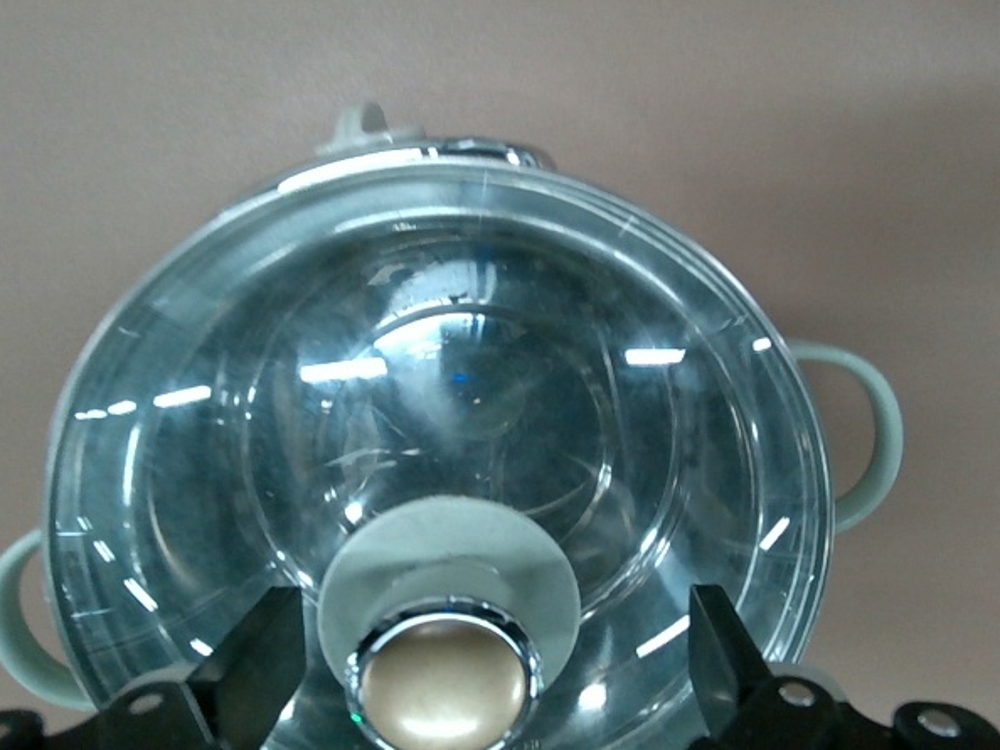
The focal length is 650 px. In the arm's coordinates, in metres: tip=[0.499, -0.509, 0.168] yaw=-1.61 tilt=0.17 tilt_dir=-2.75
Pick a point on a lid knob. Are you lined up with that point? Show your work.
Lid knob: at (441, 683)
Where the gripper would land: (497, 599)
Offset right in the image ~ -0.013 m
Offset up in the image ~ -0.005 m
Image right, in the arm's axes = (cos(yaw), sin(yaw)) = (cos(-1.61), sin(-1.61)) = (-0.039, -0.999)
Image up, in the arm's axes = (-sin(yaw), cos(yaw)) = (0.999, -0.039)
Move = offset right * image right + offset up * image up = -0.013 * (-0.039, -0.999) + (-0.005) * (0.999, -0.039) = (-0.004, 0.013) m
Target = tip + move = (0.499, -0.509) + (-0.004, 0.013) = (0.495, -0.496) m
Length of the move = sqrt((-0.004)**2 + 0.013**2) = 0.014 m
Lined up (within 0.02 m)? 0.014 < 0.02, so yes
